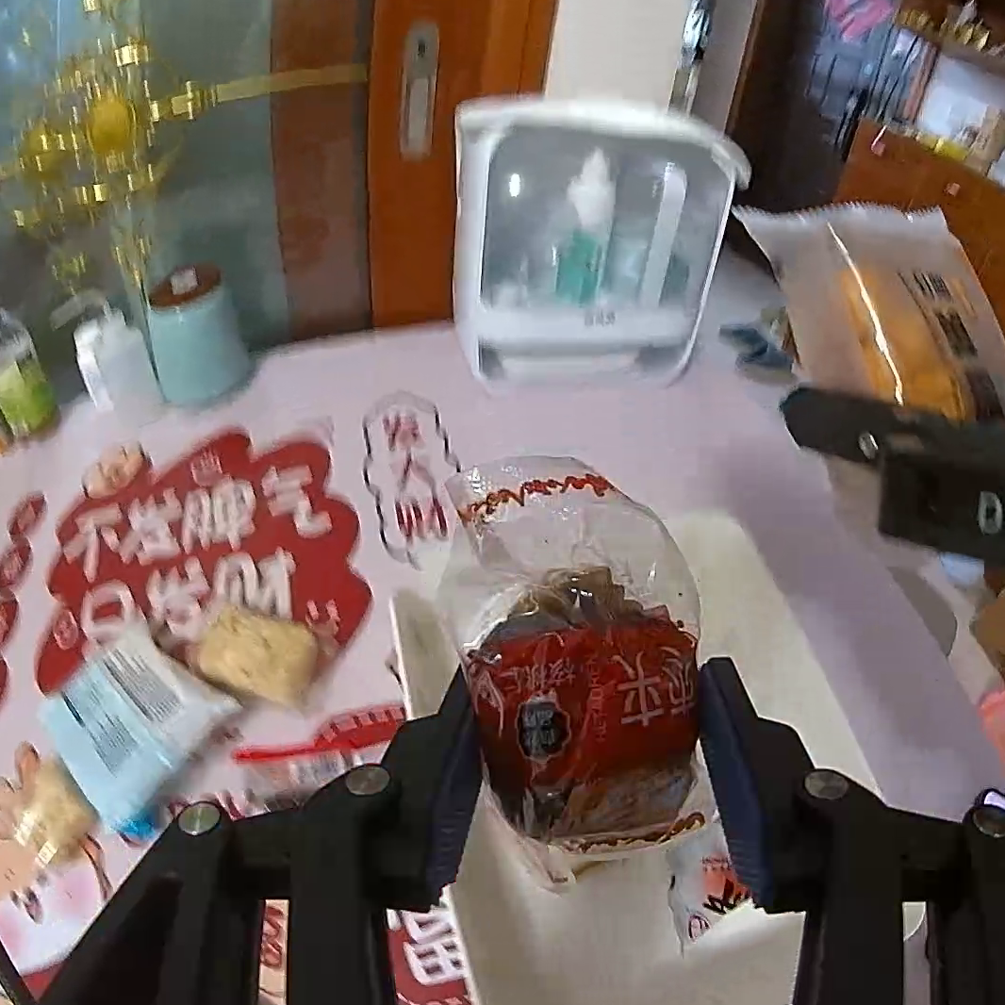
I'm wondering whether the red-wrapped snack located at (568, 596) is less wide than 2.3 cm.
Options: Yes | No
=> No
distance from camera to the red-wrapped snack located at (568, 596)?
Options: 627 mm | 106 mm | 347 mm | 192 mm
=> 106 mm
